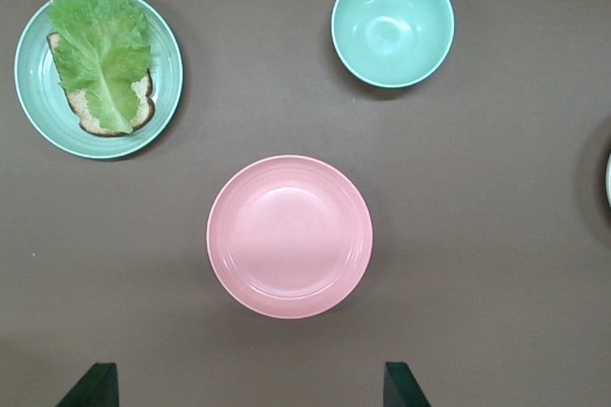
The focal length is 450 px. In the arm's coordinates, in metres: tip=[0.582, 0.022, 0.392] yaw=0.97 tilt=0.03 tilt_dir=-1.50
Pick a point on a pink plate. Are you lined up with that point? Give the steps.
Pink plate: pixel (289, 226)
Spot straight below the gripper: (279, 219)
Error right in the image ≈ 0.012 m
Error up in the image ≈ -0.009 m
Image right, in the arm's axes = (cos(yaw), sin(yaw)) = (cos(0.97), sin(0.97)) = (0.565, 0.825)
Image up, in the arm's axes = (-sin(yaw), cos(yaw)) = (-0.825, 0.565)
Move = error right * image right + error up * image up = 0.012 * (0.565, 0.825) + (-0.009) * (-0.825, 0.565) = (0.014, 0.005) m
Target = tip + move = (0.582, 0.022) + (0.014, 0.005) = (0.596, 0.027) m
Length of the move = sqrt(0.014^2 + 0.005^2) = 0.015 m
Lined up (within 0.02 m)? 0.015 < 0.02, so yes
